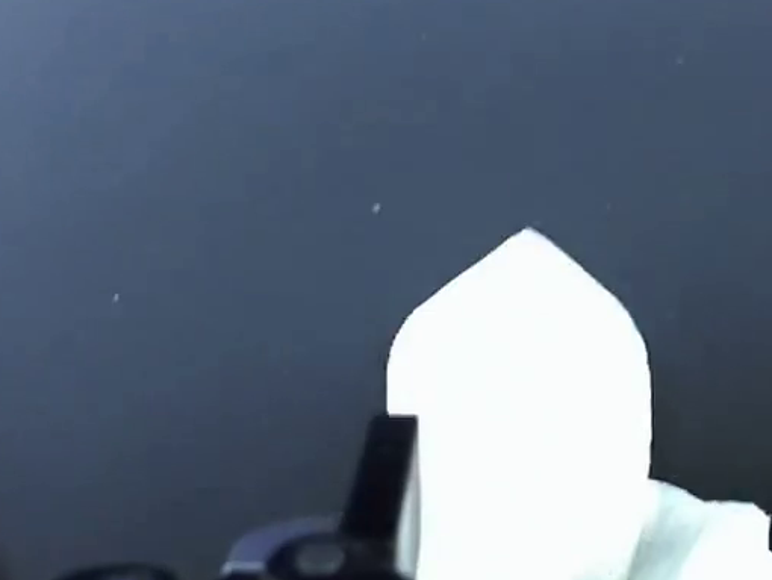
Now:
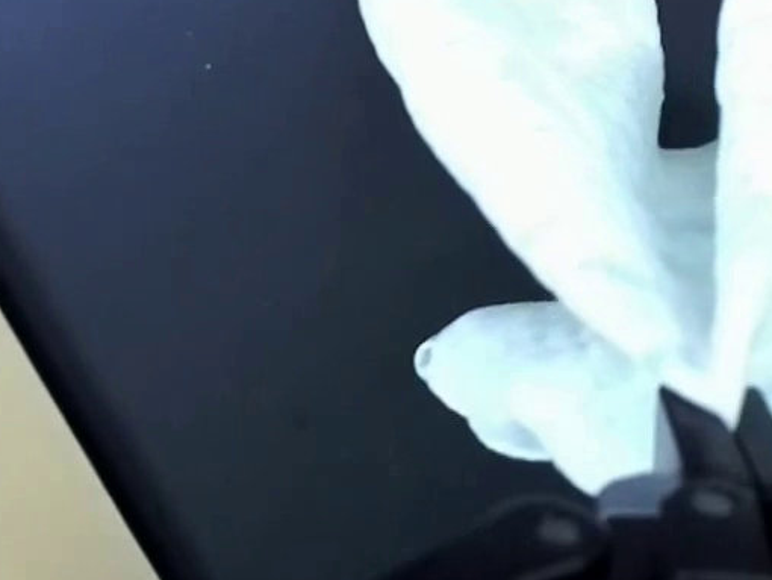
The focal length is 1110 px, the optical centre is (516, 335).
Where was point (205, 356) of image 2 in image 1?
[88, 541]
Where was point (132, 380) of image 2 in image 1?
[20, 558]
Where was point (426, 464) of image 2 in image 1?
out of view
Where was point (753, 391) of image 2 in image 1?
moved
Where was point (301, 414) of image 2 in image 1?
out of view
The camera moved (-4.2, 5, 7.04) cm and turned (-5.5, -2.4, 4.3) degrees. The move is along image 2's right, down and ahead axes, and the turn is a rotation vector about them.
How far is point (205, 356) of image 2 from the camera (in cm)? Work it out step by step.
Same point in image 1: (88, 541)
Lens distortion: small
Without the rotation = (88, 541) rotated by (5.5, 2.4, -4.3) degrees = (158, 459)
Disparity in y = 459 − 356 = 103 px
Pixels from centre = 459 − 335 = 124 px
Depth = (focal length × move down − pixels from centre × move ahead) / disparity = (1110 × 5 − 124 × 7.04) / 103 = (5550 − 872.96) / 103 = 4677.04 / 103 = 45.4 cm
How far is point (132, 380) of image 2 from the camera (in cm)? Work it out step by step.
Same point in image 1: (20, 558)
Lens distortion: small
Without the rotation = (20, 558) rotated by (5.5, 2.4, -4.3) degrees = (96, 480)
Disparity in y = 480 − 380 = 100 px
Pixels from centre = 480 − 335 = 145 px
Depth = (focal length × move down − pixels from centre × move ahead) / disparity = (1110 × 5 − 145 × 7.04) / 100 = (5550 − 1020.8) / 100 = 4529.2 / 100 = 45.3 cm
